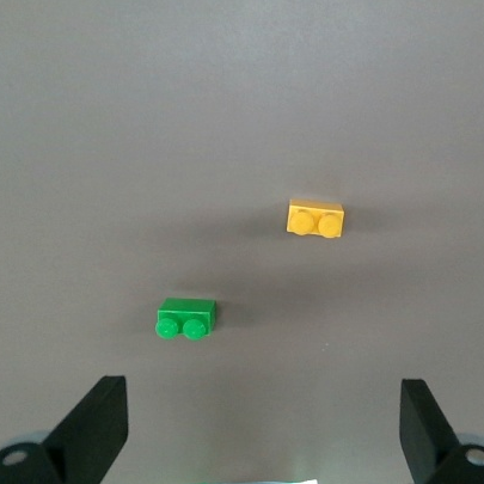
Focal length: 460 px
**Question:** Does the green brick at pixel (184,316) surpass 11cm in width?
**Answer:** nope

**Question:** Does the yellow block at pixel (319,219) surpass 2cm in width?
**Answer:** yep

**Question:** What is the true length of the yellow block at pixel (319,219), not its size in pixels, in centimeters?
**Answer:** around 6.1cm

**Question:** How far does the camera sit from the yellow block at pixel (319,219), in centimeters?
**Answer:** around 51.7cm

